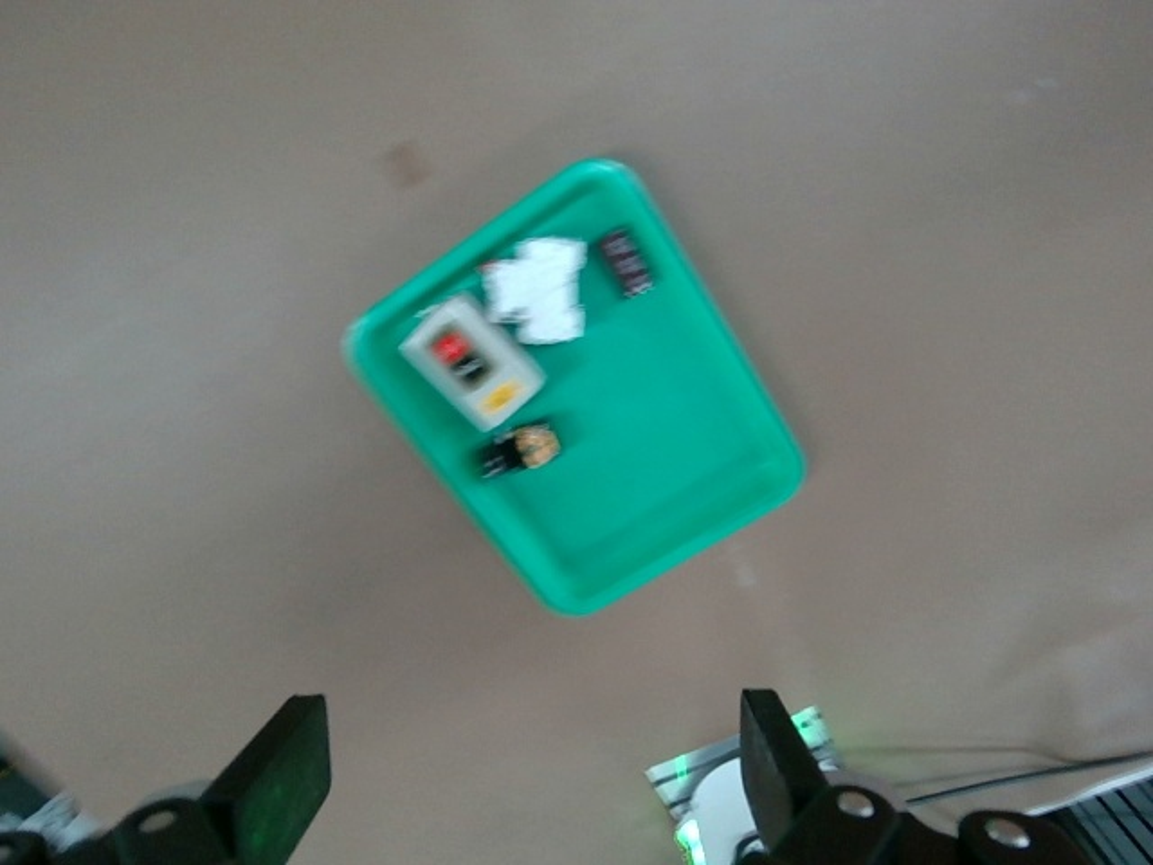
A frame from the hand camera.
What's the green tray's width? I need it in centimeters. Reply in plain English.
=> Maybe 26.6cm.
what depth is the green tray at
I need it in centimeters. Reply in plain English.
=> The camera is 61.8cm from the green tray.
